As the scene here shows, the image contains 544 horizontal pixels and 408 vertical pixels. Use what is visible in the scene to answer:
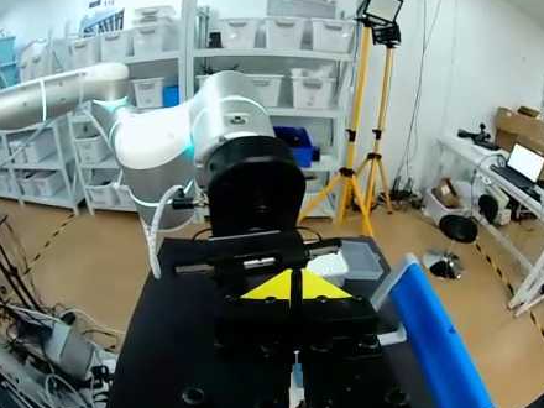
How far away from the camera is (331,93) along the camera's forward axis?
6.610ft

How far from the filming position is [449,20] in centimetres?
167.1

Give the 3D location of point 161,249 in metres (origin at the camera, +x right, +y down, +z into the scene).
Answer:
(-0.351, 0.147, 0.769)

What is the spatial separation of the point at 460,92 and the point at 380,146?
1.153 meters

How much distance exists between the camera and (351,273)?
2.099 ft

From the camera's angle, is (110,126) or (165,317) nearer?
(110,126)

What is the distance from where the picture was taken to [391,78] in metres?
2.037

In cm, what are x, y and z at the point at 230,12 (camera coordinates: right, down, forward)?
(-39.8, -159.4, 176.4)

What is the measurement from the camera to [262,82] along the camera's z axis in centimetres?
162.1

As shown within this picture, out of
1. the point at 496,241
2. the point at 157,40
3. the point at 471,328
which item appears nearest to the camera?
the point at 471,328

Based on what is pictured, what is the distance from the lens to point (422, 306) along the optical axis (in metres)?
0.295

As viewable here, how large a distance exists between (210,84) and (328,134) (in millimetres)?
2154

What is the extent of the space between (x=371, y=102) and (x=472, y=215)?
1495 mm

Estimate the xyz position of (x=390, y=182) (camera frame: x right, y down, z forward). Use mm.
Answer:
(1256, -217, 2583)

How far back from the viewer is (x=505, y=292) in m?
1.300

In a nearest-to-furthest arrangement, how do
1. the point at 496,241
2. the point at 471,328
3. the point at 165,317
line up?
the point at 165,317
the point at 471,328
the point at 496,241

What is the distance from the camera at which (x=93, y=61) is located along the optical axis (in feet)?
4.861

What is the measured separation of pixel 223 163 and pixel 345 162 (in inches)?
71.69

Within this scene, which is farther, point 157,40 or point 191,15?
point 157,40

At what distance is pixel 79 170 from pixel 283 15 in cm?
226.9

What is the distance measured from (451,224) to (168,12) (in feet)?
8.542

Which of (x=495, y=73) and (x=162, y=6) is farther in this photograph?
(x=495, y=73)

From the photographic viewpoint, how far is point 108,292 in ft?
4.750
